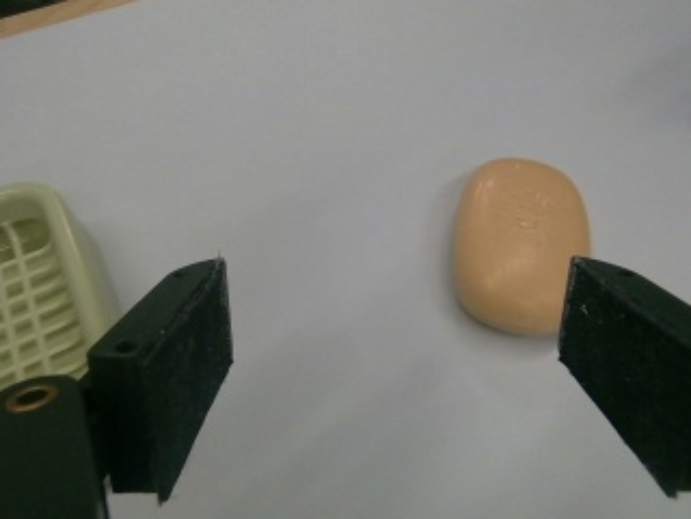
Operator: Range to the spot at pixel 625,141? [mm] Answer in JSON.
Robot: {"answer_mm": 261}
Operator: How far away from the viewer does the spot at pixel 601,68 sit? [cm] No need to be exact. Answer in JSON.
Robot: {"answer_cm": 30}
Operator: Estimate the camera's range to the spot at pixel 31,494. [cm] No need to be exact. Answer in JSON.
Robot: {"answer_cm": 5}
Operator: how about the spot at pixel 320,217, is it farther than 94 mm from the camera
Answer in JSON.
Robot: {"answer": true}
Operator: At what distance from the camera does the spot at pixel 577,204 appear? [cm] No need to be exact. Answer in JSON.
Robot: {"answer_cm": 20}
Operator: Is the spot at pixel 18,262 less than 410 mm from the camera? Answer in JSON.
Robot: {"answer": true}
